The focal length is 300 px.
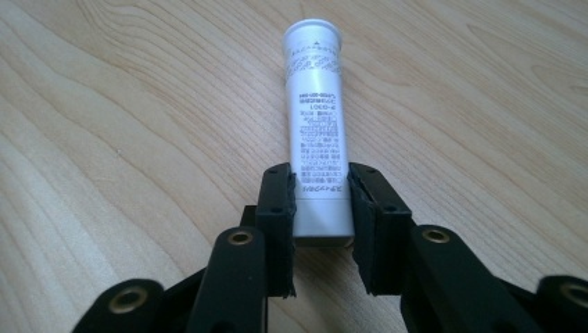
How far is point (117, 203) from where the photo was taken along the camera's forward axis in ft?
0.366

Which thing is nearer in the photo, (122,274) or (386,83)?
(122,274)

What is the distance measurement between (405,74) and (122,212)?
0.448 ft

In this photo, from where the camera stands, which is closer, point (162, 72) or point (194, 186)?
point (194, 186)

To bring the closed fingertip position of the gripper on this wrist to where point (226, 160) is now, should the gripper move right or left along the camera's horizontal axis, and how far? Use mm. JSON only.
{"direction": "left", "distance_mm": 36}

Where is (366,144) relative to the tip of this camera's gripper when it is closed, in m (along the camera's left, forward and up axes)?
(-0.022, 0.014, 0.015)

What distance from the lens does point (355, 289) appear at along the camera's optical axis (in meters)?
0.101

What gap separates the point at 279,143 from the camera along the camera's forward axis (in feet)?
0.412

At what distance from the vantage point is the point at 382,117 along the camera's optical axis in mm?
133

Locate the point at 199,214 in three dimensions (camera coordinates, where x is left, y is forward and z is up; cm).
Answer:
(3.5, 11.1, -1.8)

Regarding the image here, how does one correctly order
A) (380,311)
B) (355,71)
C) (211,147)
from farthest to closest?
1. (355,71)
2. (211,147)
3. (380,311)

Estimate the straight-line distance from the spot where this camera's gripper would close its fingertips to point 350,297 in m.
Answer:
0.040

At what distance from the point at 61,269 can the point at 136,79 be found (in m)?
0.084

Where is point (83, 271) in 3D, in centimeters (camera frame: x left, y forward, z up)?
(7.0, 10.0, -3.5)

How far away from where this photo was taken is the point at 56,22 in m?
0.153

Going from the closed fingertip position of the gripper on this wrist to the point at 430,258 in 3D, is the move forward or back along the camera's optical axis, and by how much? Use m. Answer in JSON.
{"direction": "back", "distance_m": 0.055}

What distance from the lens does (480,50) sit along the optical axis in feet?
0.506

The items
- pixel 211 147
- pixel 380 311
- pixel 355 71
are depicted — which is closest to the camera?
pixel 380 311

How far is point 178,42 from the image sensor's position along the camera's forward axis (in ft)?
0.491

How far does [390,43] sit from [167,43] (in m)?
0.113

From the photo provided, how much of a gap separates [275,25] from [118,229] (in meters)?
0.121

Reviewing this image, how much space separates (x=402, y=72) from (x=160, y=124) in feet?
0.375

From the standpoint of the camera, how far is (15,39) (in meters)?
0.147

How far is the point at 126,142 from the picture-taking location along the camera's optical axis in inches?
4.86

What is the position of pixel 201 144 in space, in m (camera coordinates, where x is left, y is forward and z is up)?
(0.038, 0.124, 0.009)

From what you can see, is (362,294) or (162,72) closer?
(362,294)

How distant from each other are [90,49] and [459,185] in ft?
0.588
